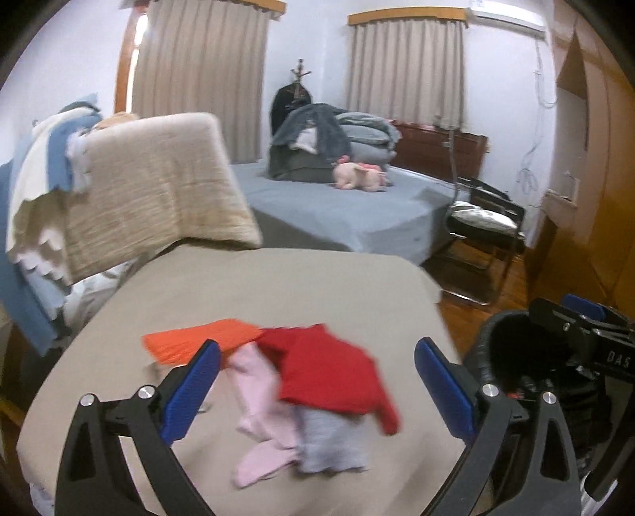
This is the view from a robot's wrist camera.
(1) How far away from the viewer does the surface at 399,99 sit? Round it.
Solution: 2.05 m
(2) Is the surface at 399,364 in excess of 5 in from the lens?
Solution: Yep
